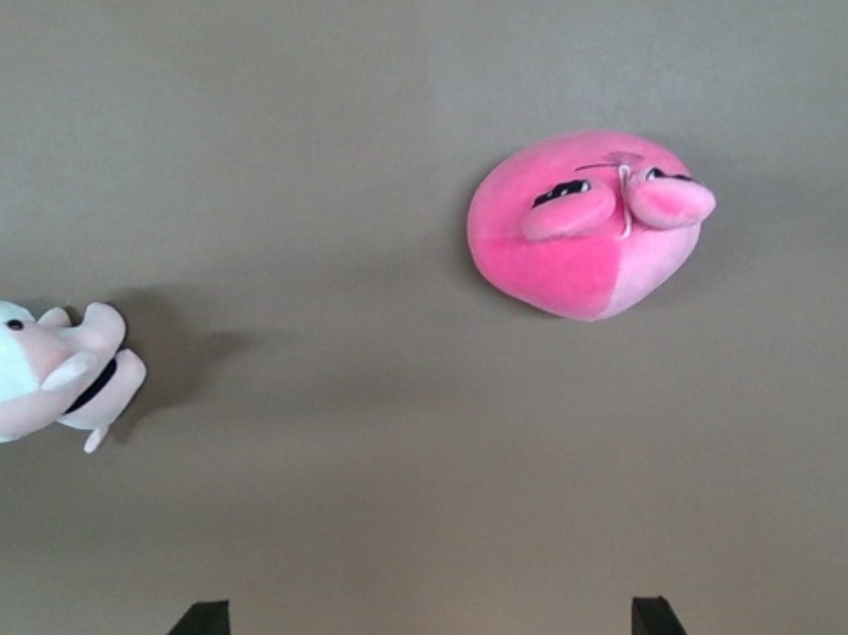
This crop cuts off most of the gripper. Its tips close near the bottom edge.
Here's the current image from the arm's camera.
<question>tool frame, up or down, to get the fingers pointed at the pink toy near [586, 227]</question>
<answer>Go up.</answer>
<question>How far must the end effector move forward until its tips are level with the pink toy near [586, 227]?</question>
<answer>29.9 centimetres ahead.</answer>
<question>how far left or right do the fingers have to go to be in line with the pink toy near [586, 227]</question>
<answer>My estimate is 8.5 centimetres right.</answer>
